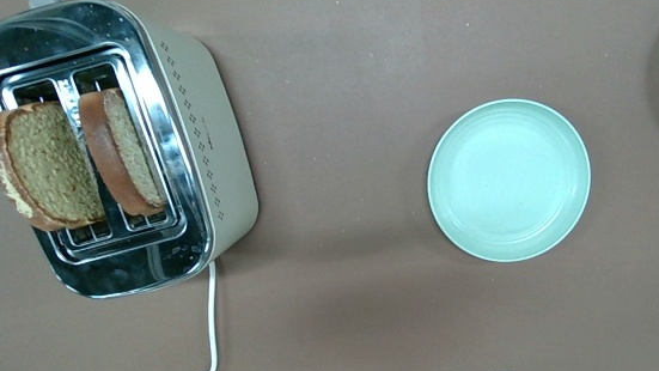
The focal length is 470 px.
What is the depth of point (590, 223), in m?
0.60
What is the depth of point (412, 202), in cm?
58.8
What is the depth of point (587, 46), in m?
0.56
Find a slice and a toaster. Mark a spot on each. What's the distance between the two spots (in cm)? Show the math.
Slice: pixel (46, 172), depth ≈ 37.3 cm
Toaster: pixel (65, 49), depth ≈ 37.3 cm
Offset across the image ≈ 10.1 cm
Depth offset = 37.3 − 37.3 = 0.0 cm
Distance = √(offset across the image² + depth offset²) = √(10.1² + 0.0²) = 10.1 cm
